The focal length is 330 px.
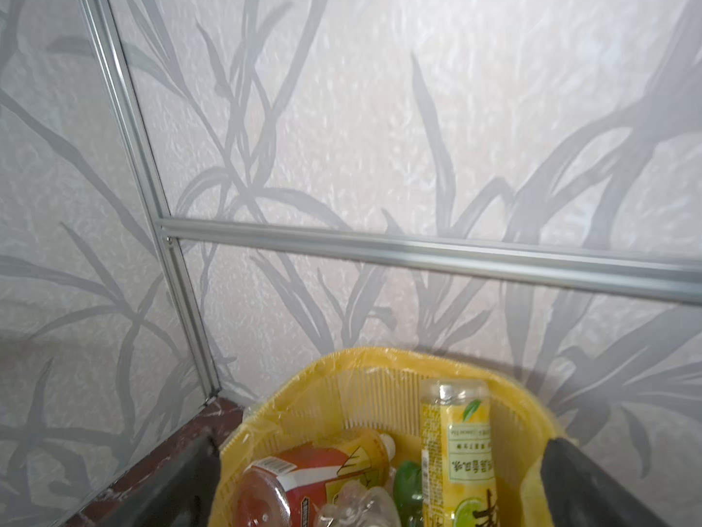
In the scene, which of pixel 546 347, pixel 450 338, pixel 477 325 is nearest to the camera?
pixel 546 347

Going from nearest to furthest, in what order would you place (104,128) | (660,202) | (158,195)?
(660,202), (104,128), (158,195)

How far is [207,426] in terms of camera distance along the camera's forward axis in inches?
28.26

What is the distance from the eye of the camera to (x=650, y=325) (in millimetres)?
314

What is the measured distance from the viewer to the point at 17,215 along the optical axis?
55.7 centimetres

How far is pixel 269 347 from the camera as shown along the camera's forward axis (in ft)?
2.266

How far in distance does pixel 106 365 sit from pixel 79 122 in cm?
42.0

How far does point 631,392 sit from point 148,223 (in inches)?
33.15

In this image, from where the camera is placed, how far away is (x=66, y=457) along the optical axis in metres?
0.637

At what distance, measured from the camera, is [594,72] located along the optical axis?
27.7 cm

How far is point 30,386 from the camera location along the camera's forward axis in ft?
1.934

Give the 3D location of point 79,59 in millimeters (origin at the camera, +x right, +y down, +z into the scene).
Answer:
(-456, -324, 595)

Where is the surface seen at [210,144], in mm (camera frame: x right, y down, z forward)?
(-236, -191, 582)

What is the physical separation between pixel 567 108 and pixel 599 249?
5.34 inches

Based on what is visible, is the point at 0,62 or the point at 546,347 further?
the point at 0,62

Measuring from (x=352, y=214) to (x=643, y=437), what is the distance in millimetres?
438

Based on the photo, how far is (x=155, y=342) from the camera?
74.3 cm

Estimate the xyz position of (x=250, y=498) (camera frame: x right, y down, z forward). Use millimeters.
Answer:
(-75, 168, 257)

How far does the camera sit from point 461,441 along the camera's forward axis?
254mm

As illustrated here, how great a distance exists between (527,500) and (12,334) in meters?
0.749

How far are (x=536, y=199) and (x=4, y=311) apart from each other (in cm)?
78.2

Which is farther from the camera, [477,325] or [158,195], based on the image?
[158,195]
